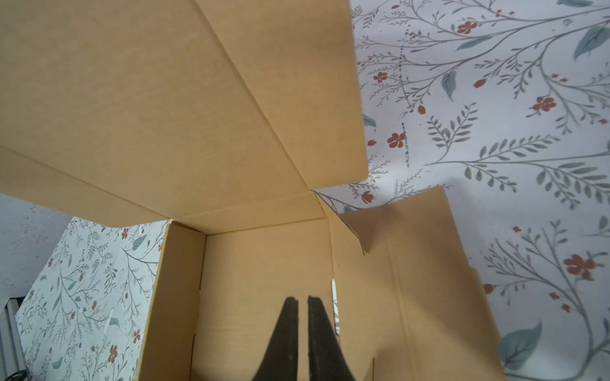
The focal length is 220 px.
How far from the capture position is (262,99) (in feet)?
0.27

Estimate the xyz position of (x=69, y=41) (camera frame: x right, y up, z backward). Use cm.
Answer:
(-7.2, 4.3, -6.5)

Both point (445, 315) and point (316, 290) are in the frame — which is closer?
point (445, 315)

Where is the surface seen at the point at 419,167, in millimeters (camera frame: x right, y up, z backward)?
(104, 19, -198)

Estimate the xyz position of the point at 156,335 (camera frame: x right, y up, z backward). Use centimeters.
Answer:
(-13.4, -12.2, -19.6)

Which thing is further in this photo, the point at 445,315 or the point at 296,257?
the point at 296,257

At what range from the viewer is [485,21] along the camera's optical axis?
21.6 centimetres

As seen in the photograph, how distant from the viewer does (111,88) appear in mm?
76

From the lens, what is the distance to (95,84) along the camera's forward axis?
0.07m

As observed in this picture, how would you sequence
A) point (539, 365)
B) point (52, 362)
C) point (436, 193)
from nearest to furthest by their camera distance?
point (539, 365), point (436, 193), point (52, 362)

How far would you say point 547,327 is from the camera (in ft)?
0.44

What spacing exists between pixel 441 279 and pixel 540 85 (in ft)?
0.56

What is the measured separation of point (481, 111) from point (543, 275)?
126 mm

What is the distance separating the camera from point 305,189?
157mm

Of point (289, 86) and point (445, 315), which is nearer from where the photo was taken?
point (289, 86)

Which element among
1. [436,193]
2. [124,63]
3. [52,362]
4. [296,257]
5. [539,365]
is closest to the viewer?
[124,63]

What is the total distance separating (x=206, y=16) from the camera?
2.30 inches

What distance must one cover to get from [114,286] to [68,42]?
1.282 ft

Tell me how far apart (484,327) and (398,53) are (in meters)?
0.25

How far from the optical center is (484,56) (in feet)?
0.67

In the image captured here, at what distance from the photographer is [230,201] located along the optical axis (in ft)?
0.57

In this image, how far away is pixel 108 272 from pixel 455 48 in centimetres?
55.6

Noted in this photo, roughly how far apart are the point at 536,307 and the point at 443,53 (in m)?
0.22
